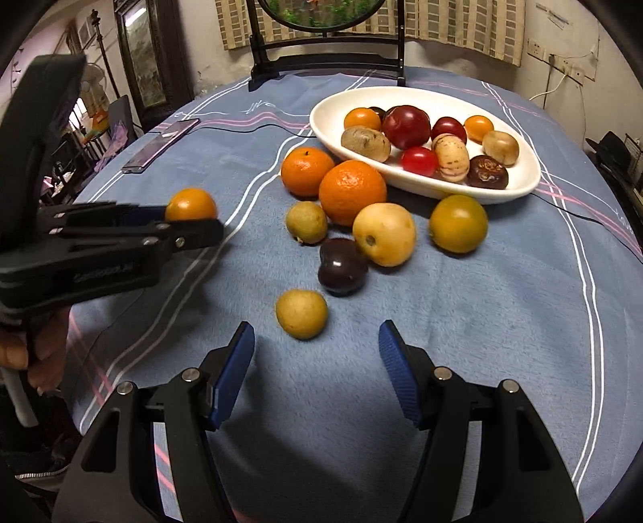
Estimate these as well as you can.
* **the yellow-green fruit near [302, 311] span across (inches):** 1.0
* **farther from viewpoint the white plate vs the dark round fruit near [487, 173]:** white plate
